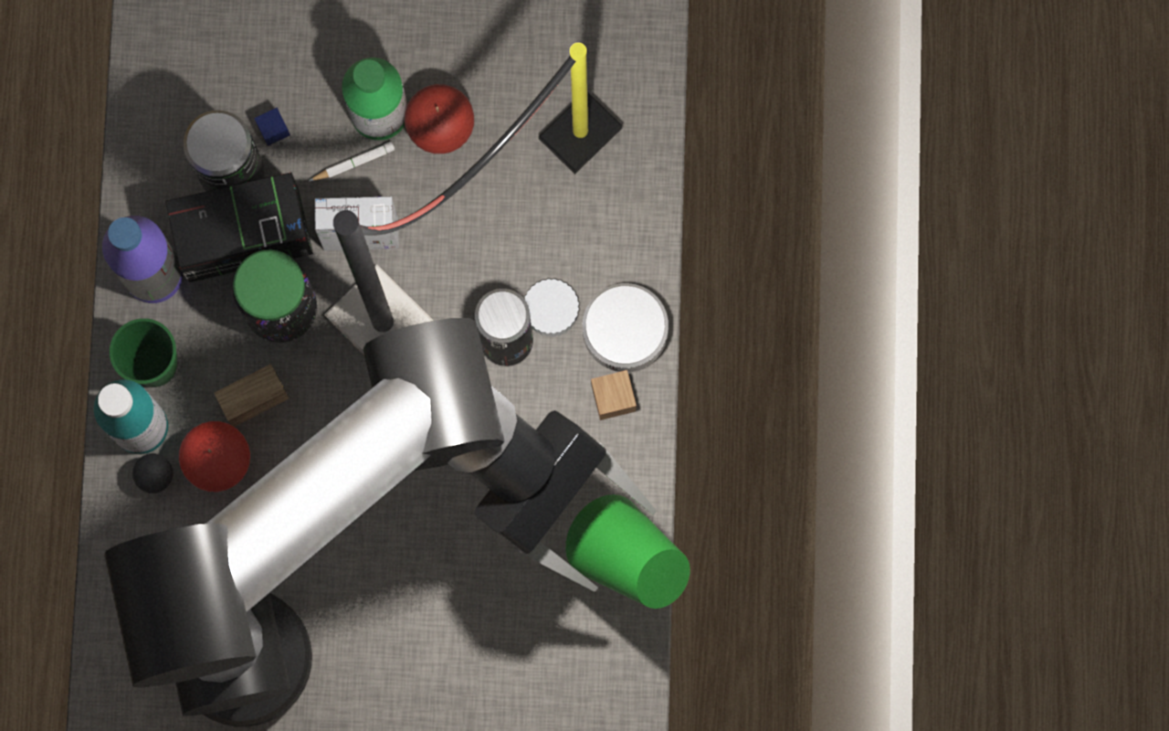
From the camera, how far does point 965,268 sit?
3.932 metres

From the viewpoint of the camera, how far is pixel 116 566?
2.414 metres

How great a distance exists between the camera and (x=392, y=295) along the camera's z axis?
2.979m

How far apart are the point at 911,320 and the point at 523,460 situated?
41.5 centimetres

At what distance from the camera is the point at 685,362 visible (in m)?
3.912

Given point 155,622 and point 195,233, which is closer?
point 155,622

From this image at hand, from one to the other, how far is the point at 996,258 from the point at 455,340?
4.889 feet

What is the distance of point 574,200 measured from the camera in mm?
3011

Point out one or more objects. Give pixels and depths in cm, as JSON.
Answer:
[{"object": "bottle", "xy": [142, 259], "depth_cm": 284.9}, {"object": "jar", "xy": [275, 296], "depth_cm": 287.6}]

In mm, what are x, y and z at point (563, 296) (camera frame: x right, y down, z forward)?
(-20, -69, 2972)

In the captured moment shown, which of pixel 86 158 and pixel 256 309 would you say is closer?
pixel 256 309

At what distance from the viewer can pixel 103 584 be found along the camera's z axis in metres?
2.944

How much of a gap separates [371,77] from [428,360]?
0.414m

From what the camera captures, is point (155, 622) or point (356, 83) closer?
point (155, 622)

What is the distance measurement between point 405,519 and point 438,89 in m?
0.429

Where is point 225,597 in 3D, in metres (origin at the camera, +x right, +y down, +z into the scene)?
(-0.290, 0.187, 2.410)

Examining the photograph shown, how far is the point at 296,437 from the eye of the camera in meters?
2.969

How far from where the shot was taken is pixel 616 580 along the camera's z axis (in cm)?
280.0
